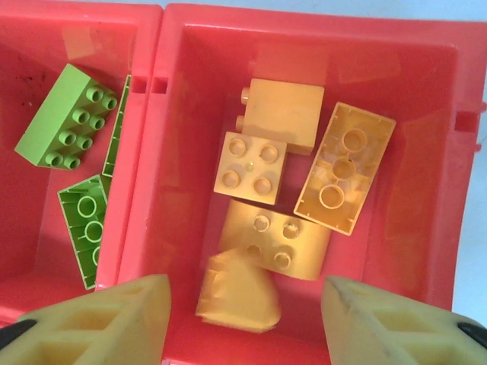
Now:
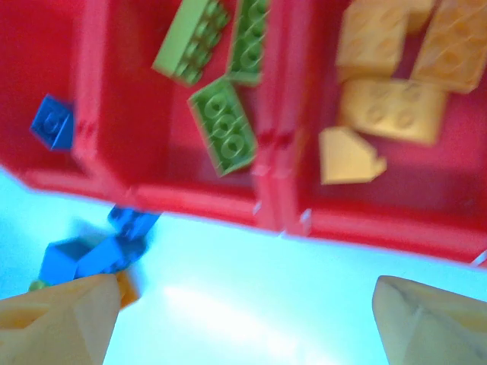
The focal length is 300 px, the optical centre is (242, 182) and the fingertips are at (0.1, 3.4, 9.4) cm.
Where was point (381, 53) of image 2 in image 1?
[259, 189]
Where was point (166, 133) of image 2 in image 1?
[35, 222]
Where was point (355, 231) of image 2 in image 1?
out of view
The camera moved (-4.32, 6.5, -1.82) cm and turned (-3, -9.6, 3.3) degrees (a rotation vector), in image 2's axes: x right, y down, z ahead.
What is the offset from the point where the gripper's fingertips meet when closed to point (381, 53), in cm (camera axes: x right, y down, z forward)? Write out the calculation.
In image 1: (259, 189)
Lens distortion: small
Corrected for the turn = (259, 189) rotated by (3, 9.6, -3.3) degrees = (310, 171)
Disparity in y = 171 - 53 = 118 px
Pixels from centre = 171 - 182 = -11 px
Depth = (focal length × move down - pixels from centre × move ahead) / disparity = (300 × 6.5 - (-11) × (-1.82)) / 118 = (1950 - 20.02) / 118 = 1929.98 / 118 = 16.4 cm
Right of the camera = (x - centre x) × depth / focal length = (381 - 242) × 16.4 / 300 = 7.6 cm
Down from the camera = (y - centre y) × depth / focal length = (53 - 182) × 16.4 / 300 = -7.1 cm
Offset = (right, down, depth) - fingertips = (7.6, -7.1, 16.4) - (0.1, 3.4, 9.4) = (7.5, -10.5, 7.0) cm
If I closed now, would that point be between the fingertips? no
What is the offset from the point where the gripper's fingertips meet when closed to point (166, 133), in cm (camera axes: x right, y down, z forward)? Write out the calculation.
In image 1: (35, 222)
Lens distortion: small
Corrected for the turn = (35, 222) rotated by (3, 9.6, -3.3) degrees = (105, 213)
Disparity in y = 213 - 133 = 80 px
Pixels from centre = 213 - 182 = 31 px
Depth = (focal length × move down - pixels from centre × move ahead) / disparity = (300 × 6.5 - 31 × (-1.82)) / 80 = (1950 - (-56.42)) / 80 = 2006.42 / 80 = 25.1 cm
Right of the camera = (x - centre x) × depth / focal length = (166 - 242) × 25.1 / 300 = -6.4 cm
Down from the camera = (y - centre y) × depth / focal length = (133 - 182) × 25.1 / 300 = -4.1 cm
Offset = (right, down, depth) - fingertips = (-6.4, -4.1, 25.1) - (0.1, 3.4, 9.4) = (-6.5, -7.5, 15.7) cm
If I closed now, would that point be between the fingertips? no
